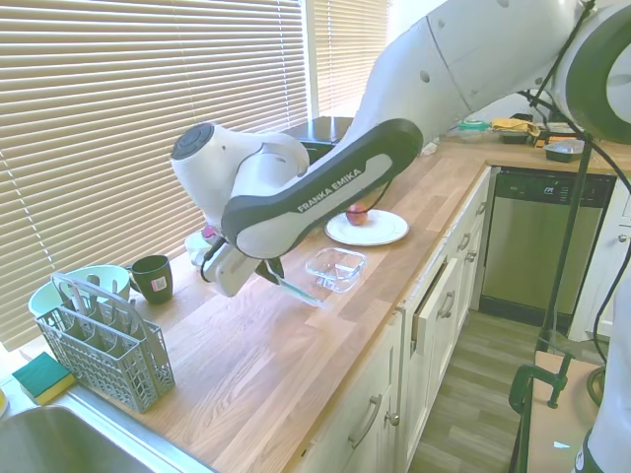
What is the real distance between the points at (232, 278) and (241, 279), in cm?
2.2
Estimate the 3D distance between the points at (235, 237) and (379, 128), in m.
0.207
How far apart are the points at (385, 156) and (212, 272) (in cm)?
34.3
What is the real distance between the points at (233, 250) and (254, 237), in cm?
17.4
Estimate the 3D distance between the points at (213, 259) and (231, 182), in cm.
14.0
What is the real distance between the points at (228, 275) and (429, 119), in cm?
38.7
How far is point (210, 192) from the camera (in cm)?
51.8
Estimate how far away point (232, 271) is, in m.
0.626
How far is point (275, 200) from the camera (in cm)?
43.3
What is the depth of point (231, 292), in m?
0.636
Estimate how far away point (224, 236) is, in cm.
59.1
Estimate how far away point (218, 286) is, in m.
0.619
